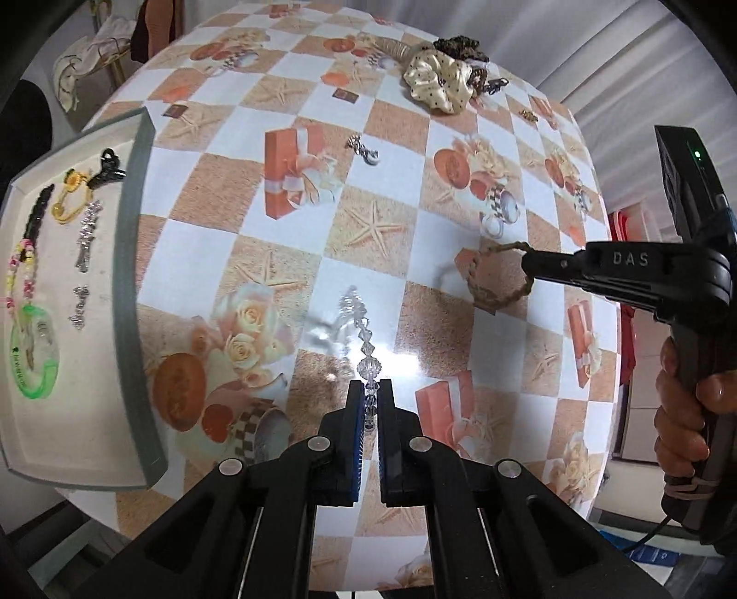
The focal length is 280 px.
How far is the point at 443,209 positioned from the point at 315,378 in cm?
17.6

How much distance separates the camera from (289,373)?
177mm

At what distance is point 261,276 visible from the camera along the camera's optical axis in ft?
0.596

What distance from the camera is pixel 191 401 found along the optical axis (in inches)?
6.07

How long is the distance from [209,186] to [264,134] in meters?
0.068

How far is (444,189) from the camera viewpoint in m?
0.239

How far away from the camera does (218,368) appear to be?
16.3 centimetres

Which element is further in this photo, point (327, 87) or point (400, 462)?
point (327, 87)

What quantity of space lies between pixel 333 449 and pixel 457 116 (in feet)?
1.179

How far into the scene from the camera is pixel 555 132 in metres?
0.348

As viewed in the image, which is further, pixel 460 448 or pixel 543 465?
pixel 543 465

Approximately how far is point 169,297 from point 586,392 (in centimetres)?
41.2

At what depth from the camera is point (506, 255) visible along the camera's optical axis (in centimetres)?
24.6

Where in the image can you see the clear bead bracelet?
[365,336]

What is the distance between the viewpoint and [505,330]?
9.11 inches

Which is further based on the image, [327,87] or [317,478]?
[327,87]

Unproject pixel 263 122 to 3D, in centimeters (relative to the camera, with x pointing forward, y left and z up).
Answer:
(20.0, 9.8, 17.3)

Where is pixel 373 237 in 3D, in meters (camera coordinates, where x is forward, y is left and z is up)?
(0.210, -0.002, 0.059)
